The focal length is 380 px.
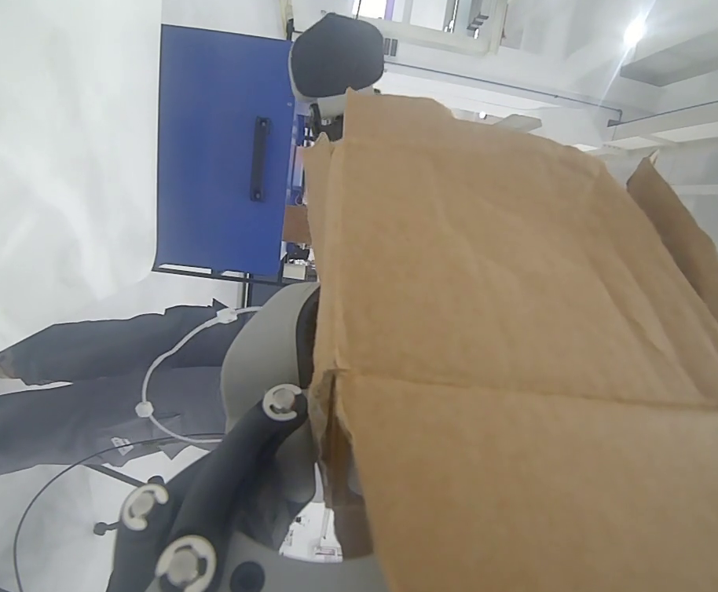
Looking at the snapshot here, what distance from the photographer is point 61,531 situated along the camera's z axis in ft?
4.26

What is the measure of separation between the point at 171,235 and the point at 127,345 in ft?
1.59

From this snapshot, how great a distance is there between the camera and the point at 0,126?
9.93 inches

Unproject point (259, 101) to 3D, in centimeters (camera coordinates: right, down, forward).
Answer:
(-17.0, -33.2, 64.6)

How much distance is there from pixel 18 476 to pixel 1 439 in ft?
1.81

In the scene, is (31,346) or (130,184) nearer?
(130,184)

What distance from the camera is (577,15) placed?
5.04 m

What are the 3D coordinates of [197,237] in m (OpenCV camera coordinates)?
(-0.288, -0.105, 0.660)

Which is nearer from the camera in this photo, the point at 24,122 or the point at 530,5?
the point at 24,122

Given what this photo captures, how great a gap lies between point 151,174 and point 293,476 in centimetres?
57.3

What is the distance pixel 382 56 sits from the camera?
0.23 m

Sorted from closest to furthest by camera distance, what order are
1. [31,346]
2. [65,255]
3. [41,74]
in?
[41,74] < [65,255] < [31,346]

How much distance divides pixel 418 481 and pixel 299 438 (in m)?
0.03

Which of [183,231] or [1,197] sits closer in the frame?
[1,197]

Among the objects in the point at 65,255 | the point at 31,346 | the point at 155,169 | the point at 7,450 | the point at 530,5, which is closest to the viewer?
the point at 65,255

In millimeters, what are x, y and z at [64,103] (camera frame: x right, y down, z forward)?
(-269, -178, 325)

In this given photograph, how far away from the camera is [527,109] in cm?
568.9

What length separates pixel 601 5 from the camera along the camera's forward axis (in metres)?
4.74

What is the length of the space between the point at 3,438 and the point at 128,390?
30.5cm

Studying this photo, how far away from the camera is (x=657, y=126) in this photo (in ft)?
14.81

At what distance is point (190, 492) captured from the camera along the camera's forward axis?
0.07 metres

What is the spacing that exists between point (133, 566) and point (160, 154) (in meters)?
0.69

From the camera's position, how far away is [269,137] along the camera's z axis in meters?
0.66
